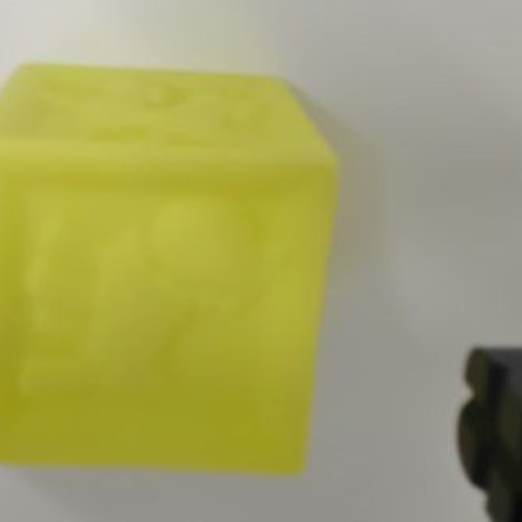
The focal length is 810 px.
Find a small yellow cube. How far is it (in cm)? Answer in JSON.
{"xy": [154, 204], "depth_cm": 12.1}
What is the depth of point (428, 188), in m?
0.17
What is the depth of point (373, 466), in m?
0.19
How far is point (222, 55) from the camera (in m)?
0.16
